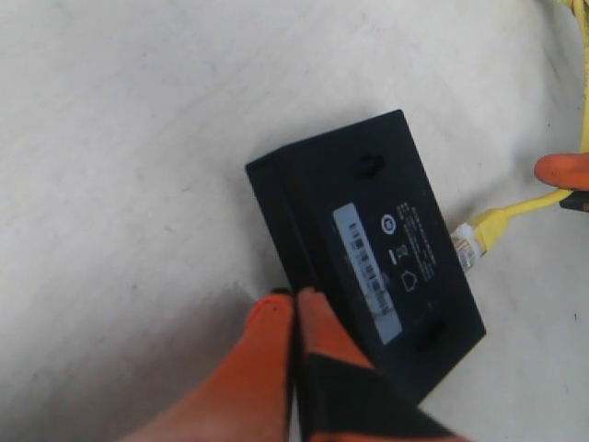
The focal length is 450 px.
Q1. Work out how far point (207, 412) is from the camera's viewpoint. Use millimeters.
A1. 65 millimeters

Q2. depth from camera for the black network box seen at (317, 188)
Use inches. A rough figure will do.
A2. 5 inches

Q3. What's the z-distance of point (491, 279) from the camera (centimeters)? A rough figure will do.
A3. 20 centimeters

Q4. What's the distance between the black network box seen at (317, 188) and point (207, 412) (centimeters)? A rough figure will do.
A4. 6 centimeters

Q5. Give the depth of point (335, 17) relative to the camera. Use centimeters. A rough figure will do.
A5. 17 centimeters

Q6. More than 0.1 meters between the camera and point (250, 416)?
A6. No

